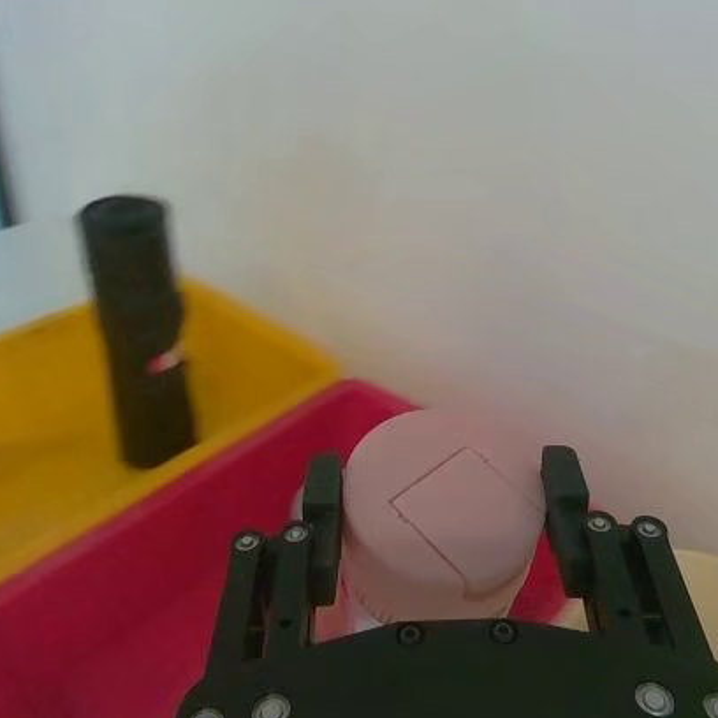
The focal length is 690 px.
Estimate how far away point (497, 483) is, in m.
0.162
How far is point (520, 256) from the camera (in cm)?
37.9
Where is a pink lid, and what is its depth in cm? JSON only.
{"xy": [442, 491], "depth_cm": 16.1}
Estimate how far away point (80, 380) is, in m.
0.448
